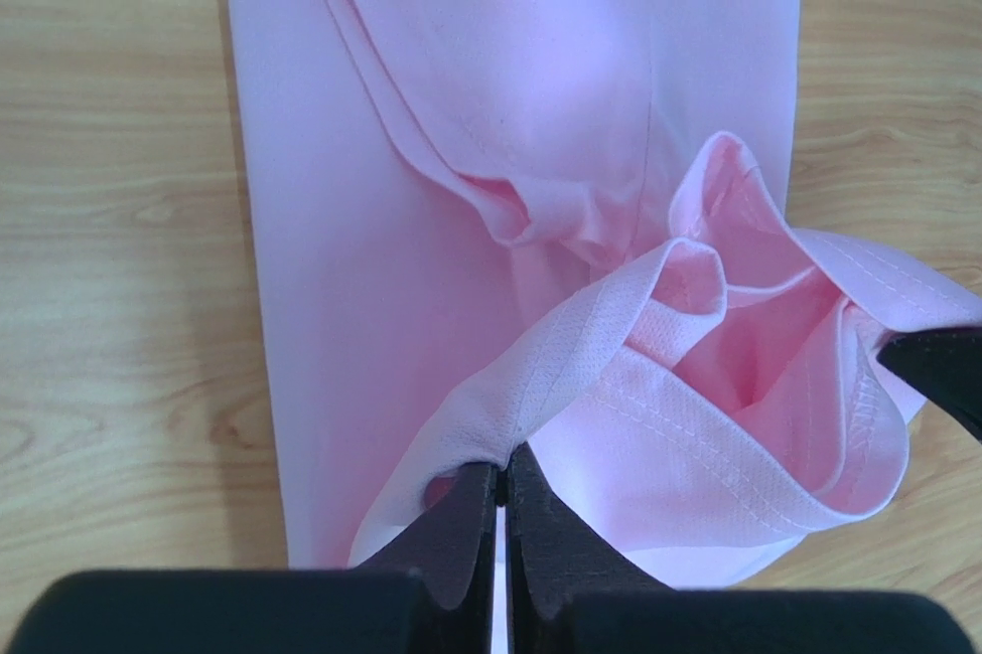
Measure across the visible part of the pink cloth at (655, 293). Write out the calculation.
True size ≈ 21.2 cm
Edges: (261, 293), (968, 293)
Apparent size = 968 − 261 = 707 px
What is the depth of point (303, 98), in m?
0.194
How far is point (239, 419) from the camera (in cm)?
21.4
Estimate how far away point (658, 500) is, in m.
0.168
